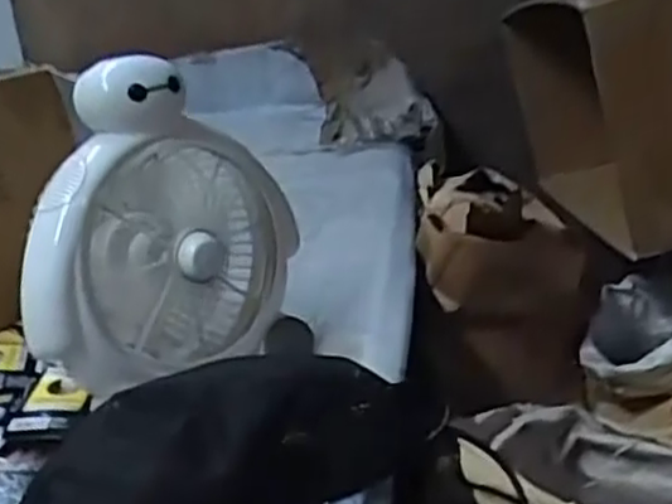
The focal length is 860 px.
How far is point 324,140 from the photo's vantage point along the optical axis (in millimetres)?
1505

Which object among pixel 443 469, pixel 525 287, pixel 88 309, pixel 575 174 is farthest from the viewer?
pixel 575 174

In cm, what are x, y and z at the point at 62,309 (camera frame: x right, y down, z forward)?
(-19.9, 4.2, 62.6)

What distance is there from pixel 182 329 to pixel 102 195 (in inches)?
5.38

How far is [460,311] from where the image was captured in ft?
3.27

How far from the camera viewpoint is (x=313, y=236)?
3.451 feet

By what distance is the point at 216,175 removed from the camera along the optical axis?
0.76 meters

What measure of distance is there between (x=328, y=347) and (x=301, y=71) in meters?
0.99

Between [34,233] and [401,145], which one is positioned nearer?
[34,233]

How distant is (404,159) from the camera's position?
141.2 cm

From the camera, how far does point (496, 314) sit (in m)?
1.00

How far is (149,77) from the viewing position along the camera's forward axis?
648mm

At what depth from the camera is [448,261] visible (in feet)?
3.21

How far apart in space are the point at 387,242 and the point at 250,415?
1.871ft

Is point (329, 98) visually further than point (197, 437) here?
Yes

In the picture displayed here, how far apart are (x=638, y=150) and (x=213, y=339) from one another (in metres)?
0.53

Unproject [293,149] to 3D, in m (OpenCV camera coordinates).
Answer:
(-0.074, -0.177, 1.486)

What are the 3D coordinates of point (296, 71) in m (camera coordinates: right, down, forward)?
(-0.077, -0.354, 1.689)

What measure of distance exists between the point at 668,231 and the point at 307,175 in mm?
530

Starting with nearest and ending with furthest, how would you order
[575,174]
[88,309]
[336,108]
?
[88,309] < [575,174] < [336,108]

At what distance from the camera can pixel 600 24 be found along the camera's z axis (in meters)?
0.87

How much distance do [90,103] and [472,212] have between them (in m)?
0.62
